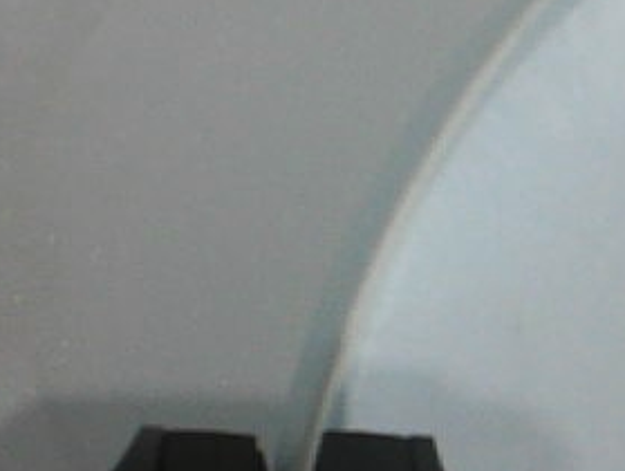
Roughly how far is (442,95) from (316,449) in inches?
3.83

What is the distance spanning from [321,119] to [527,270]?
2.36 inches

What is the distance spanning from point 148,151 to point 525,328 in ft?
0.23

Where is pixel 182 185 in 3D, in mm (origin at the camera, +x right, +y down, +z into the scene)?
(-21, -8, 180)

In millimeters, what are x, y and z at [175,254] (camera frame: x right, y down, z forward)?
(-23, 3, 182)

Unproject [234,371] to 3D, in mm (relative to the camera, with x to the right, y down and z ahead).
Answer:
(-14, 23, 189)

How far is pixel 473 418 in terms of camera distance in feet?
0.46

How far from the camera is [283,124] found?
185 millimetres

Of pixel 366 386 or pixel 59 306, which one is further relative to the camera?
pixel 59 306

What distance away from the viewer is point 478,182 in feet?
0.44

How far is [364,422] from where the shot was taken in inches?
5.25

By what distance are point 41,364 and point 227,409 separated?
3.3 cm

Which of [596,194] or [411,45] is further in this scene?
[411,45]

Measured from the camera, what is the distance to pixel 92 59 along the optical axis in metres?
0.17

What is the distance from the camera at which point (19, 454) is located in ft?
0.59

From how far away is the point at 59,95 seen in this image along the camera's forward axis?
0.17m

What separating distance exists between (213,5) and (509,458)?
0.279ft

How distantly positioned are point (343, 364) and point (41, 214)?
6.4cm

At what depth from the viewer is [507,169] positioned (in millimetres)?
135

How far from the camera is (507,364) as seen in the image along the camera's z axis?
141 millimetres

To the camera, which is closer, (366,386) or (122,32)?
(366,386)
